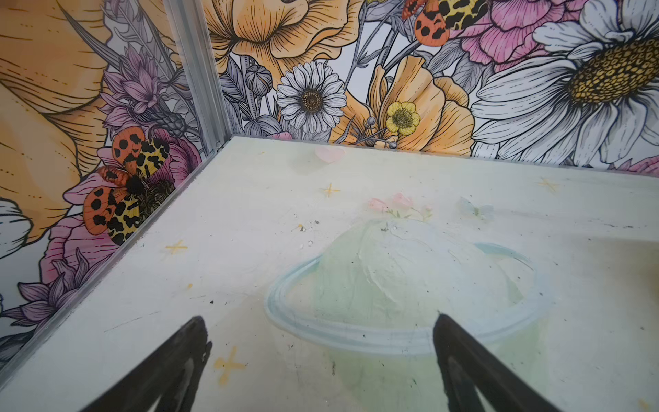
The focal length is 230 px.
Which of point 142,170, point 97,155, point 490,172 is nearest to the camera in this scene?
point 97,155

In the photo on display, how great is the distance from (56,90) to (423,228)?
40.7cm

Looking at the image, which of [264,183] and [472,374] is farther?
[264,183]

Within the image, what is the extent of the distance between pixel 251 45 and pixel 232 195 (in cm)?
24.9

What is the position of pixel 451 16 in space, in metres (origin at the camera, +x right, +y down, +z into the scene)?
(0.182, -0.239, 0.324)

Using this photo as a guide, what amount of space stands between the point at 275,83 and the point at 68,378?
41.9 centimetres

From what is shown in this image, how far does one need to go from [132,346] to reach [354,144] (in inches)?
16.34

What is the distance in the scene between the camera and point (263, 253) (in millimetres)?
248

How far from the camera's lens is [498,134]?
0.41m

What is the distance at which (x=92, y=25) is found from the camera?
0.819ft

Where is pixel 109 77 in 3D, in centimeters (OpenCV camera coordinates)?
(-25.1, -13.4, 27.3)

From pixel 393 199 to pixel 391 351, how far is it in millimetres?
179

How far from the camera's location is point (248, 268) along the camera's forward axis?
23.5 cm

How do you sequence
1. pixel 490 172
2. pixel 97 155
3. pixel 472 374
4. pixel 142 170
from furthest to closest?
pixel 490 172, pixel 142 170, pixel 97 155, pixel 472 374

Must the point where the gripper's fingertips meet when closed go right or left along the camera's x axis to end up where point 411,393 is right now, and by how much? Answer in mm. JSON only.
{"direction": "right", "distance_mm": 64}

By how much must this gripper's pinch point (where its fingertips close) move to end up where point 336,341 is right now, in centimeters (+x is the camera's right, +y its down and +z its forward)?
(1.3, 5.7, 9.3)

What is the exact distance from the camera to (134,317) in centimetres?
19.8

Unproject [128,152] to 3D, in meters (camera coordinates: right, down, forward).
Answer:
(-0.256, -0.057, 0.307)

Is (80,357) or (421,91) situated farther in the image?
(421,91)

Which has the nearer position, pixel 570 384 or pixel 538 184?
pixel 570 384

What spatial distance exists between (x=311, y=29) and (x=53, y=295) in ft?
1.48

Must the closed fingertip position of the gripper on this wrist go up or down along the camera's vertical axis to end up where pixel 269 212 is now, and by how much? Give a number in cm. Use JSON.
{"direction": "up", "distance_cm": 3.5}

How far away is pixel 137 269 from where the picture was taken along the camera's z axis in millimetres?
231

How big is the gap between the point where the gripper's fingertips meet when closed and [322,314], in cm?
11.7

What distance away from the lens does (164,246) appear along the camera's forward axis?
25.3cm

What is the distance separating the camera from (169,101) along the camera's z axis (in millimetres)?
363

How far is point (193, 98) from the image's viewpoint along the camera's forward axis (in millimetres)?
416
